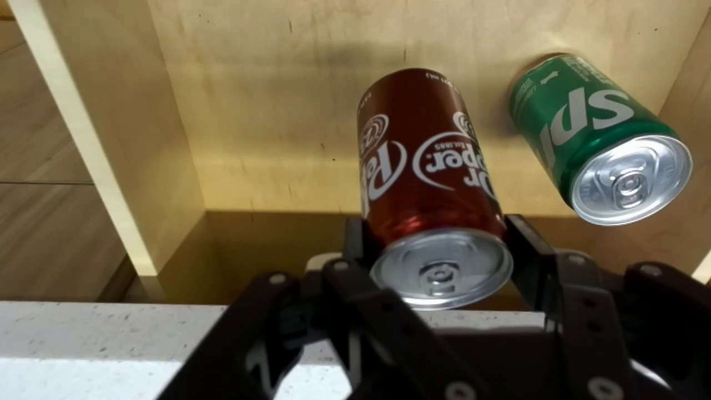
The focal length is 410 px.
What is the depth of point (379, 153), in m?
0.173
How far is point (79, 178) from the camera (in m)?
0.397
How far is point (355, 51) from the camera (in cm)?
26.4
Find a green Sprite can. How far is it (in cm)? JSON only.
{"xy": [613, 156], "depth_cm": 18.8}
